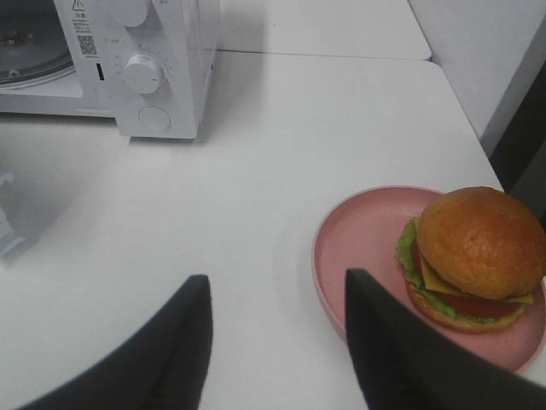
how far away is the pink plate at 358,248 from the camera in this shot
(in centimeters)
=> 42.4 cm
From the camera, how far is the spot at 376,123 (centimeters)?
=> 57.6 cm
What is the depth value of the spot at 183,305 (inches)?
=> 3.8 in
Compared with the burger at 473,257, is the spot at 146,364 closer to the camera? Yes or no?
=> yes
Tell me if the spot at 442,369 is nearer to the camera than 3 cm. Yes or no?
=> no
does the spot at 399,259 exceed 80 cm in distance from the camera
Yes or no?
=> no
